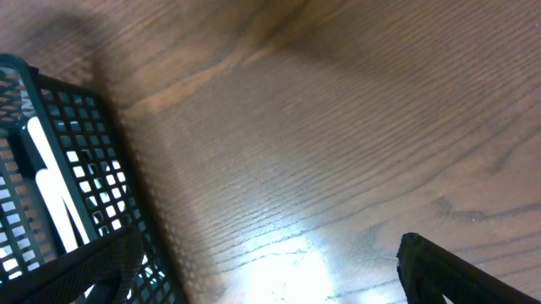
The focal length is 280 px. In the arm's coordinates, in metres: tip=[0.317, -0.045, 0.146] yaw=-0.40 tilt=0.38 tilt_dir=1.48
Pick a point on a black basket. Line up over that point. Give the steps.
Black basket: at (68, 108)
Spot straight below the gripper: (290, 178)
Error right in the picture ≈ -0.176 m
Error up in the picture ≈ 0.060 m
Picture right, in the arm's axes = (cos(yaw), sin(yaw)) = (cos(-0.40), sin(-0.40)) = (0.921, -0.389)
Picture up, in the arm's axes = (-sin(yaw), cos(yaw)) = (0.389, 0.921)
Move = error right × picture right + error up × picture up = -0.176 × (0.921, -0.389) + 0.060 × (0.389, 0.921) = (-0.139, 0.124) m
Target = tip + move = (0.317, -0.045) + (-0.139, 0.124) = (0.178, 0.079) m
Distance to move = √((-0.139)² + 0.124²) = 0.186 m
Lined up before moving (within 0.02 m)? 0.186 ≥ 0.02, so no
